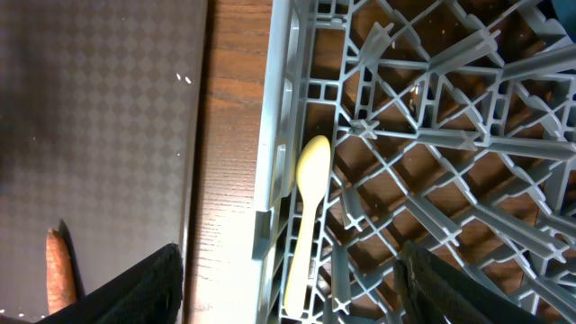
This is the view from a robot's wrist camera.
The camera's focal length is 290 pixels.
Input: Someone sees this photo directly on a screen. Which half, left or right, should they look at to find the carrot?
Output: left
Input: Would the centre of the photo get closer to the carrot if the carrot were nudged slightly leftward?
Output: no
